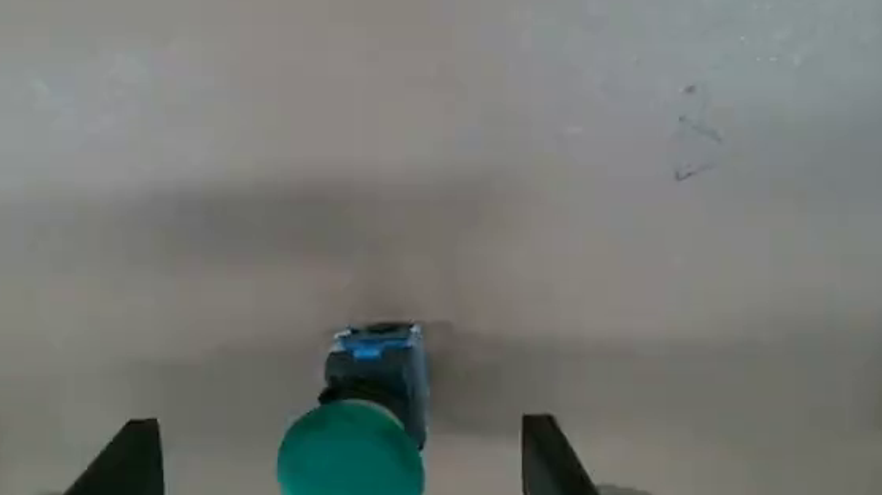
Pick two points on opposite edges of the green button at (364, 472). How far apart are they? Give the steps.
Actual size ~ 3.8 cm
Endpoints: (278, 472), (422, 472)
Size in pixels = 422 - 278 = 144 px
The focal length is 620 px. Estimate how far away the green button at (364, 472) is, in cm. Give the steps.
Depth = focal length * actual size / size in pixels = 620 * 3.8 / 144 = 16.4 cm
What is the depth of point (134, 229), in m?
0.24
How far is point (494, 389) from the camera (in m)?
0.23
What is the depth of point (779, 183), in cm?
20.3
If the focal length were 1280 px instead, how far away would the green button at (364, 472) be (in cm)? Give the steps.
Depth = focal length * actual size / size in pixels = 1280 * 3.8 / 144 = 33.8 cm
